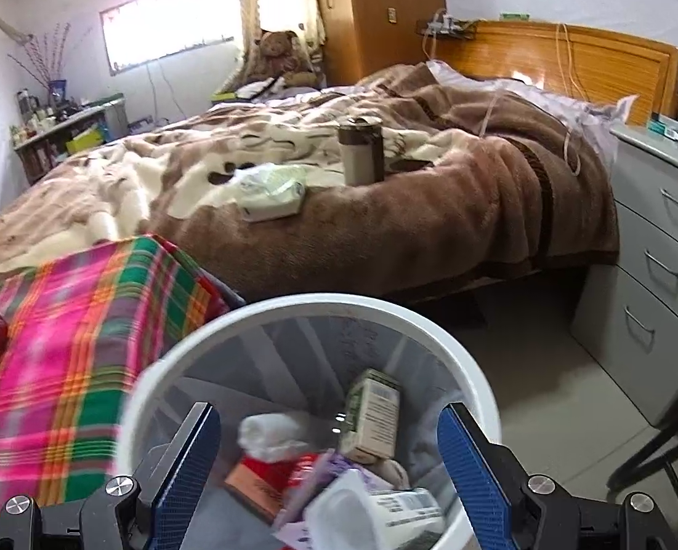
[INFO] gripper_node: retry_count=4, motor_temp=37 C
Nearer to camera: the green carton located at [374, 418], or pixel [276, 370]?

The green carton located at [374, 418], by the look of it.

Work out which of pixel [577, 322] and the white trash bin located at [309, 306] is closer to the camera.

Going with the white trash bin located at [309, 306].

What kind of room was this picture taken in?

It was taken in a bedroom.

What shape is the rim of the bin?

Round

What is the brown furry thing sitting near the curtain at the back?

It is a teddy bear.

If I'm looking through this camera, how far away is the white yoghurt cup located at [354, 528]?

Estimated at 16.4 centimeters.

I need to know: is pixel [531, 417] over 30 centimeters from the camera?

yes

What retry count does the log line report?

4 retries

